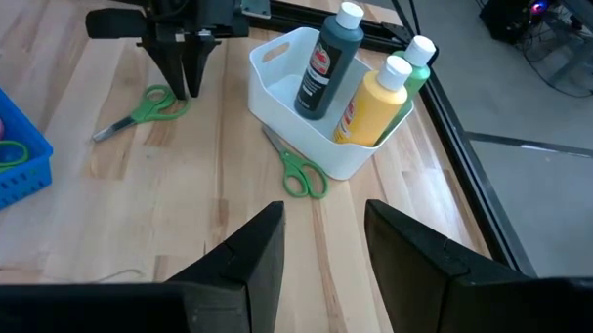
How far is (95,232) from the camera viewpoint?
30.1cm

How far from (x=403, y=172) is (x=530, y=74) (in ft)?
10.621

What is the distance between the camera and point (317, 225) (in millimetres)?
371

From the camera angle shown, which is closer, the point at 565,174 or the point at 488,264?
the point at 488,264

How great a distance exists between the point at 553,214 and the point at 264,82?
2.143 metres

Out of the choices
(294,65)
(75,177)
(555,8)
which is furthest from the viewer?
(555,8)

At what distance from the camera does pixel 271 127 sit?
1.410 feet

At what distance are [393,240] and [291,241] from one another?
10.70 inches

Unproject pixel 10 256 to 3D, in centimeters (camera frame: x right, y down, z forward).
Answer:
(-24.4, 7.7, 27.3)

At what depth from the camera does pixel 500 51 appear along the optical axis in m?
2.961

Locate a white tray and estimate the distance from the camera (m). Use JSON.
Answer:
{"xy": [284, 82], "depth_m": 0.488}

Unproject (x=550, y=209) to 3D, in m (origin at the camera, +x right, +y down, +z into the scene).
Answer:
(1.521, 0.257, 1.867)

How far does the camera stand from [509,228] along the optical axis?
0.431 metres

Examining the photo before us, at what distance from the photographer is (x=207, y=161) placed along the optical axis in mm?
379

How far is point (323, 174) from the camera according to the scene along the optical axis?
16.19 inches

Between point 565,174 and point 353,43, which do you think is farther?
point 565,174

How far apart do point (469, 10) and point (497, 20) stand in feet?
1.378

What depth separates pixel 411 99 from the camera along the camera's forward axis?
1.206ft
